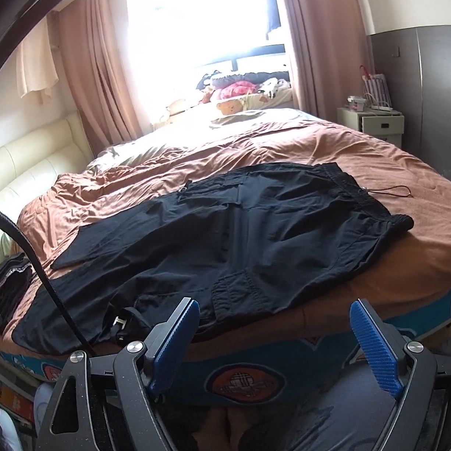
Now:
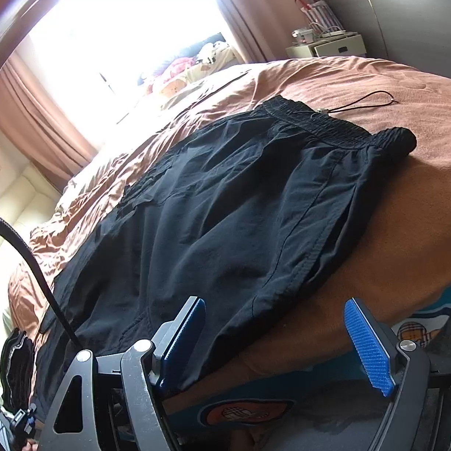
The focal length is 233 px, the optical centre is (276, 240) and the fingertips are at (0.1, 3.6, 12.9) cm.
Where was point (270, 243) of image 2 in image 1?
[329, 253]
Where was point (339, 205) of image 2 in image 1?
[369, 245]
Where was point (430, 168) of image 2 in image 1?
[417, 240]
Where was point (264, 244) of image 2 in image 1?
[326, 253]
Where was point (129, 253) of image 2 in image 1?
[219, 233]
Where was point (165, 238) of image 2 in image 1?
[257, 233]
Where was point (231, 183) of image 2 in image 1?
[307, 216]
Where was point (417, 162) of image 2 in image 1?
[411, 235]
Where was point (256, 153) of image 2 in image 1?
[321, 202]
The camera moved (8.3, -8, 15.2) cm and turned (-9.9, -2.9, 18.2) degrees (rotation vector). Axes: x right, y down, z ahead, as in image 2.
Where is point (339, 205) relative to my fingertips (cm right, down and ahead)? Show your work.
Same point in image 1: (369, 245)
Lens distortion: too large to triangulate
Depth ~ 15.7 cm
Right of the camera ~ 4.4 cm
Down from the camera ~ -2.5 cm
Offset = (right, down, depth) - fingertips = (4.4, -2.5, 15.7) - (0.1, 3.6, 12.9) = (4.3, -6.1, 2.8) cm
Between the fingers? no
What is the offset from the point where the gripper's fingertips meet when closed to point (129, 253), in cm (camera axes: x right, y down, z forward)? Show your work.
Same point in image 1: (219, 233)
Lens distortion: too large to triangulate
Depth ~ 23.0 cm
Right of the camera ~ -17.0 cm
Down from the camera ~ 1.4 cm
Offset = (right, down, depth) - fingertips = (-17.0, 1.4, 23.0) - (0.1, 3.6, 12.9) = (-17.1, -2.2, 10.1) cm
Between the fingers? no
